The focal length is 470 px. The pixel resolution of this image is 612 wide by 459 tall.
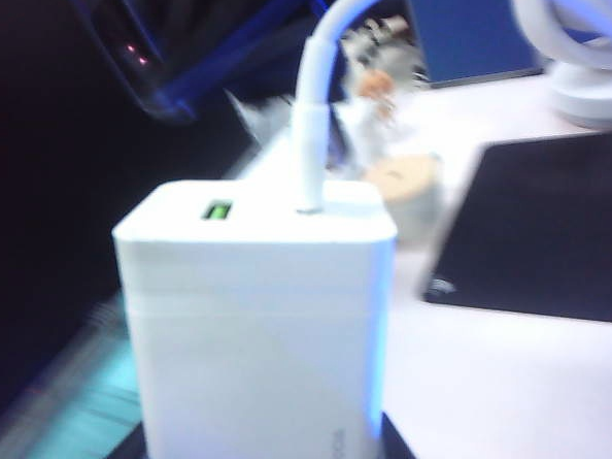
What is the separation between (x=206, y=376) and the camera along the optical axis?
79 mm

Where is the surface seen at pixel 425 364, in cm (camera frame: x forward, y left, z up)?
(45.0, -11.5, -13.0)

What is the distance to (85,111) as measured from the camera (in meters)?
0.38

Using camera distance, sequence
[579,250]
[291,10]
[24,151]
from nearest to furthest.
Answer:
[291,10] → [24,151] → [579,250]

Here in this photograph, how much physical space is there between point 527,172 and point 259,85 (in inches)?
20.56

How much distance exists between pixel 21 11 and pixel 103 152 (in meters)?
0.11

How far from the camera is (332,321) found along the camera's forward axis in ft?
0.25

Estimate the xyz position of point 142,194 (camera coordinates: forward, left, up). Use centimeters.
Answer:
(42.3, 14.6, 3.1)

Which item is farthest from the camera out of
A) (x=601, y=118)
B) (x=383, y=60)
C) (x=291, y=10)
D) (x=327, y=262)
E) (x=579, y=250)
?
(x=383, y=60)

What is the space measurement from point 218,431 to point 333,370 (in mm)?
23

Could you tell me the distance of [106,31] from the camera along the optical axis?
0.785ft

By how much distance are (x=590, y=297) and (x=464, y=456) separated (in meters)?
0.19

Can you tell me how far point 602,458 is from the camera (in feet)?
1.09

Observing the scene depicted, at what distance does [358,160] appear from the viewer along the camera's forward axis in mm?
660

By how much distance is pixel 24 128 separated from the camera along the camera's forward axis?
0.34m

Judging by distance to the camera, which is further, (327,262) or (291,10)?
(291,10)

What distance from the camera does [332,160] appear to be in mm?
257

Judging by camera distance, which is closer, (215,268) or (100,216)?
(215,268)

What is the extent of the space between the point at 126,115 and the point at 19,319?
0.18 metres

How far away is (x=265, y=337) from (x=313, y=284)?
0.041 feet

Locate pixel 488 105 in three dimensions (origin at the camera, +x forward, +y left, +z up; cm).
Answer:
(78.9, -31.0, 20.9)

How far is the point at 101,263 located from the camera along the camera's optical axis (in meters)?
0.39
